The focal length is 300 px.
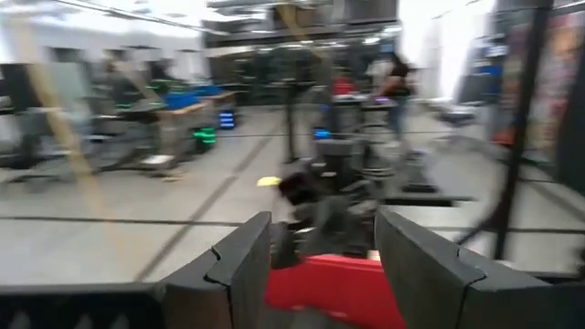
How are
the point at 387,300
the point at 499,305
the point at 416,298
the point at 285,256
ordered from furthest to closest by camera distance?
1. the point at 387,300
2. the point at 285,256
3. the point at 416,298
4. the point at 499,305

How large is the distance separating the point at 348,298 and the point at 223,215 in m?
2.60

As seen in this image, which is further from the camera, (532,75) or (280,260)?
(532,75)

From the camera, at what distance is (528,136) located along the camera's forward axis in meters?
0.69

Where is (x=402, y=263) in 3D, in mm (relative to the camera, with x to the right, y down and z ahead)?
(30, 27, 82)

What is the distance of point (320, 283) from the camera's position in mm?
672

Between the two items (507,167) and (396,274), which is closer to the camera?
(396,274)

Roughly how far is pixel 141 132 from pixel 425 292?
5558 millimetres

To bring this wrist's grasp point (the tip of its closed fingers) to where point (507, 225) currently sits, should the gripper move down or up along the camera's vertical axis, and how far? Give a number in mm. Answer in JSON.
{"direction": "down", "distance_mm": 133}

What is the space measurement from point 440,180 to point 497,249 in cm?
60.0

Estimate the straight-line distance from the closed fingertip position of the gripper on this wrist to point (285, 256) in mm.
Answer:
308

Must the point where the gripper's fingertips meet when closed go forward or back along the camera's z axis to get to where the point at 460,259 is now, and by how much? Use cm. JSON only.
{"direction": "back", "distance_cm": 4.3}

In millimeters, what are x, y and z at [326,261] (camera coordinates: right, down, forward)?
(71, 209, 652)

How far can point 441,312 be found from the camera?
65 mm

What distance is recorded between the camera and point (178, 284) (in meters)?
0.06

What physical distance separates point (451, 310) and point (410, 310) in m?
0.02

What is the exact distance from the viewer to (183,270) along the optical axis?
6.3cm

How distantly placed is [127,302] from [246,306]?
0.142ft

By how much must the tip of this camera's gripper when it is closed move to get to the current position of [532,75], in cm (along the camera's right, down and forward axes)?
(51.8, -22.3, 53.9)

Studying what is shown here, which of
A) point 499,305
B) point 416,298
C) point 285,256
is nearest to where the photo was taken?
point 499,305

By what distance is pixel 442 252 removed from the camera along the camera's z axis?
0.228ft

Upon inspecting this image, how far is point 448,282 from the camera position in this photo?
0.204ft

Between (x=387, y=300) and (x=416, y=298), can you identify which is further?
(x=387, y=300)

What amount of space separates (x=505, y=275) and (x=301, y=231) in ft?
1.07

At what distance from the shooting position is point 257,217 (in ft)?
0.32

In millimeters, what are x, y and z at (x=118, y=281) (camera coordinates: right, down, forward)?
(-1363, 879, 2261)

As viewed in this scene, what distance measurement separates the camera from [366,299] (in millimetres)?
654
